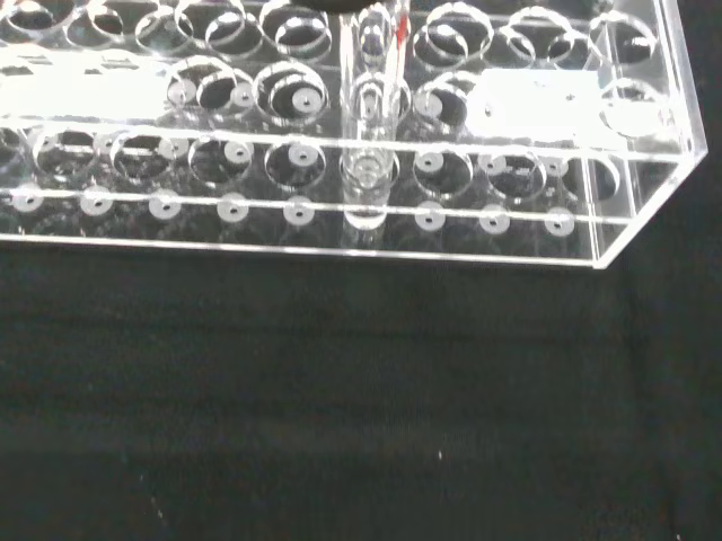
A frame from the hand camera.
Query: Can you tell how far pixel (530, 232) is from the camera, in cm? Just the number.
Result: 25.4
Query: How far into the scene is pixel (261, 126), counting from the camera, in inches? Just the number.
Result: 7.5
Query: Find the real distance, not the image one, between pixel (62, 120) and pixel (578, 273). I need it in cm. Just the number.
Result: 17.6
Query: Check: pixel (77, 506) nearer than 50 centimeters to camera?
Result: yes
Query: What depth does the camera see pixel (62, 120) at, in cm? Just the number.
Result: 18.8
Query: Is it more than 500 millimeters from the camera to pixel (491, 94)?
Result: no
